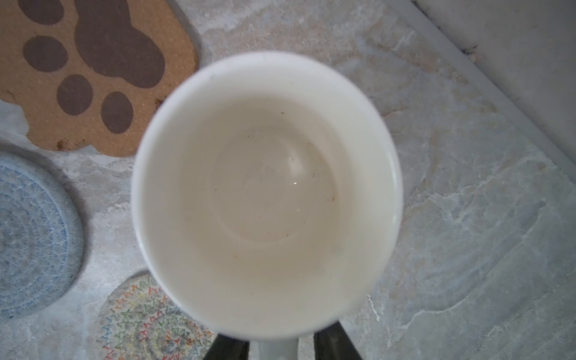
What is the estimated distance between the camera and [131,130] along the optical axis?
0.450 ft

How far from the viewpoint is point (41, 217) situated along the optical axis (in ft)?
0.449

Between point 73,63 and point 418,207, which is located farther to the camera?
point 418,207

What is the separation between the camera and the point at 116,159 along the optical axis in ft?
0.468

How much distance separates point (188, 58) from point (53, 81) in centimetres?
8.3

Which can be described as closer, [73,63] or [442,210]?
[73,63]

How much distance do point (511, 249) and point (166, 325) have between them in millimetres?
306

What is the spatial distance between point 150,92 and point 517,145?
11.70 inches

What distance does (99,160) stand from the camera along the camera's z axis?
0.141 meters

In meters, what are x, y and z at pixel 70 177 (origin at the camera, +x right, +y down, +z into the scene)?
(-0.144, -0.011, 0.140)

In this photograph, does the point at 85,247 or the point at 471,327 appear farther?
the point at 471,327

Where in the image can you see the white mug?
[268, 193]

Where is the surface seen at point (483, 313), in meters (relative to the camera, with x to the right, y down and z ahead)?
(0.195, 0.104, 0.189)

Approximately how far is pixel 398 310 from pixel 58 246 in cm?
27.2

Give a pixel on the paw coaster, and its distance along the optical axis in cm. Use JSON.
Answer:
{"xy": [93, 71], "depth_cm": 12.9}

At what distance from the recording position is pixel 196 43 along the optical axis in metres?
0.140

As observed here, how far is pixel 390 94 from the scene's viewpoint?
0.519 feet

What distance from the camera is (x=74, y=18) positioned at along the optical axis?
12.5 cm

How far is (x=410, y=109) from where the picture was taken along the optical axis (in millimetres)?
161
